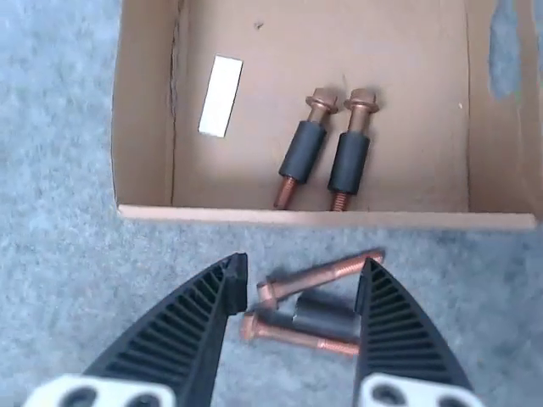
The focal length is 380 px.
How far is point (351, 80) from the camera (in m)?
0.235
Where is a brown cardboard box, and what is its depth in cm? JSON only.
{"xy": [144, 126], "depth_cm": 20.9}
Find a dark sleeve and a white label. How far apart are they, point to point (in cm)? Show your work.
Dark sleeve: pixel (327, 312), depth ≈ 21.3 cm
White label: pixel (221, 96), depth ≈ 24.1 cm
Offset in the image plane ≈ 14.3 cm
Depth offset = 24.1 - 21.3 = 2.8 cm
Total distance = sqrt(offset in the image plane^2 + depth offset^2) = sqrt(14.3^2 + 2.8^2) = 14.6 cm
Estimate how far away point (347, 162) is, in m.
0.217
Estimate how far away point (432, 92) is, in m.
0.230
